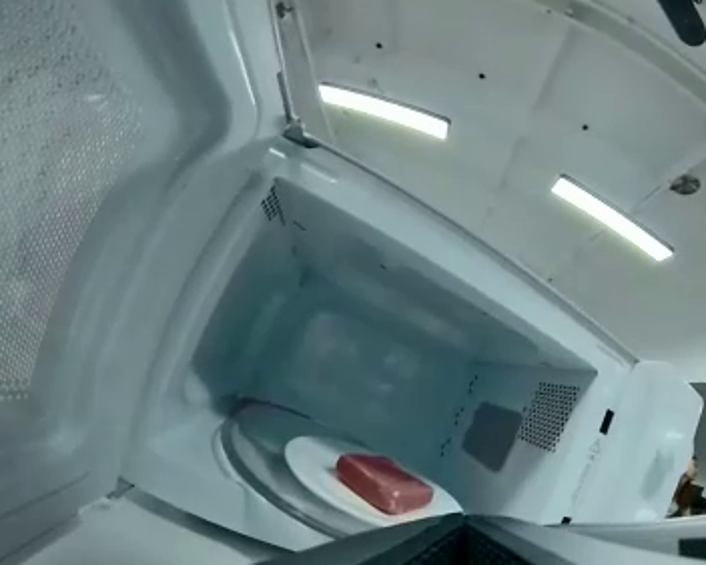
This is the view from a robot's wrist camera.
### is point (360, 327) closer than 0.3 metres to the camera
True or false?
false

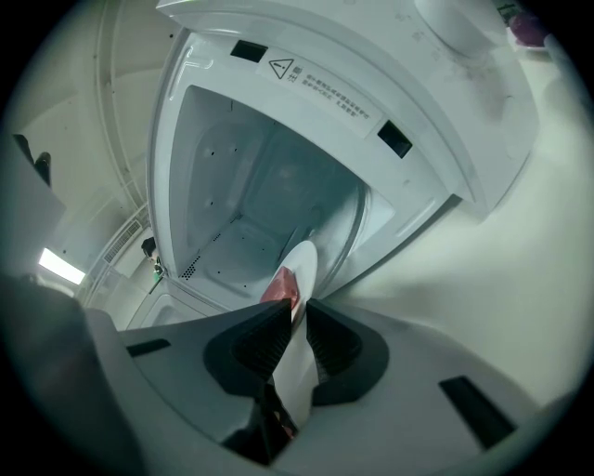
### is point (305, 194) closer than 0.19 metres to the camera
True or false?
false

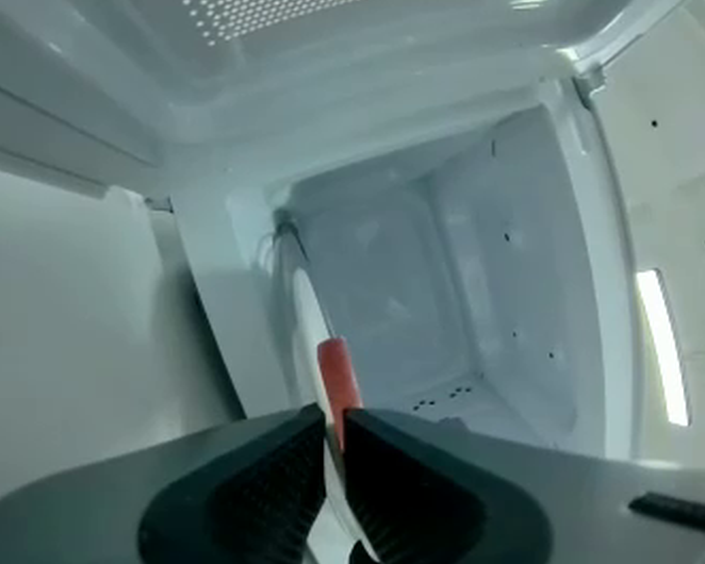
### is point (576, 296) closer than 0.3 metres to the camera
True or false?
true

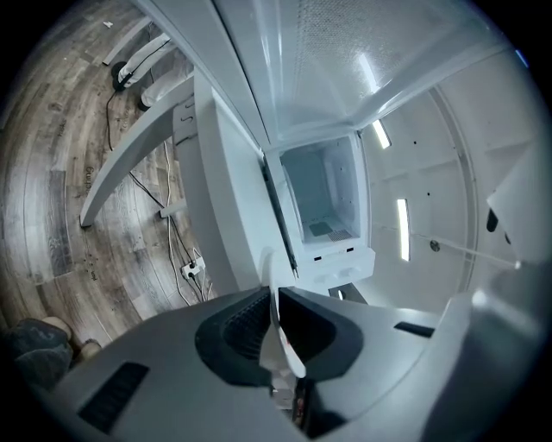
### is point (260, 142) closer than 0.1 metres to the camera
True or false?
false

